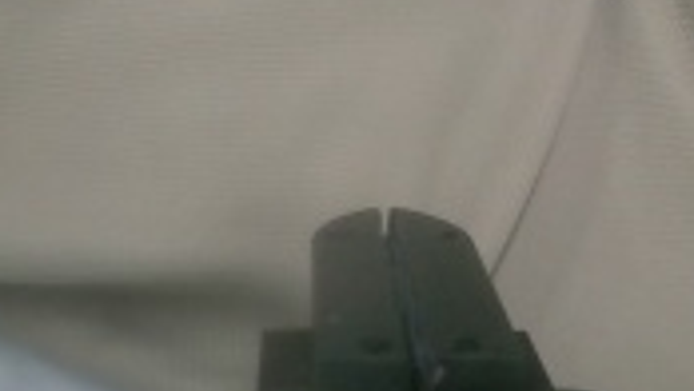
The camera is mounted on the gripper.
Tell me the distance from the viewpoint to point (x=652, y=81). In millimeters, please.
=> 155
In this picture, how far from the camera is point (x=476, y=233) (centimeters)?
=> 12.8
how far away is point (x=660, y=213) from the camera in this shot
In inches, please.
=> 5.5
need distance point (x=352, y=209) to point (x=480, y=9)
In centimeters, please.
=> 5.1
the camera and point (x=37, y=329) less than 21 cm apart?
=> yes
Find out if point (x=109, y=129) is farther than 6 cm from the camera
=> yes
